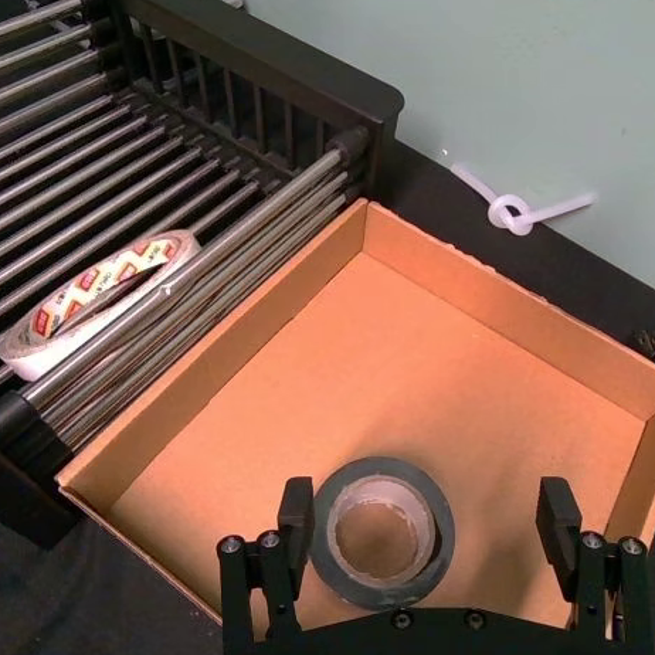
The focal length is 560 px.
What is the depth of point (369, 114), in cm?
27.7
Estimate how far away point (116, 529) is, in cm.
22.6
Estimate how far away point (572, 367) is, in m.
0.302
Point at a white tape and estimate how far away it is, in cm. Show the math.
Pixel: (33, 343)
Edges: (9, 364), (179, 229)
Apparent size = √((179 - 9)² + (364 - 229)²) = 217 px
True size ≈ 9.2 cm
Distance = focal length × true size / apparent size = 560 × 9.2 / 217 = 23.7 cm
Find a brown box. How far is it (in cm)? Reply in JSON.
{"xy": [386, 346], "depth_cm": 30.3}
